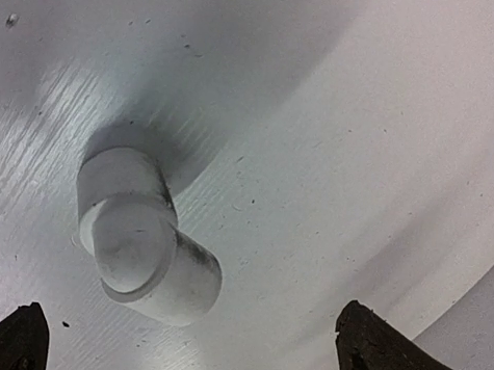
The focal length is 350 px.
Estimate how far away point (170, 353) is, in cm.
24.7
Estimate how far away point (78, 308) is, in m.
0.186
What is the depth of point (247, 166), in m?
0.162
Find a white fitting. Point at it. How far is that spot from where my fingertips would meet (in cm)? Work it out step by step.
Where the fingertips would meet: at (197, 327), depth ≈ 9.4 cm
White fitting: at (155, 271), depth ≈ 10.4 cm
Ahead = object depth − fingertip depth = 10.4 − 9.4 = 1.0 cm
Right of the fingertips ≈ -1.3 cm
Down from the fingertips ≈ -1.4 cm
Distance = √(ahead² + right² + down²) = √(1.0² + (-1.3)² + (-1.4)²) = 2.2 cm
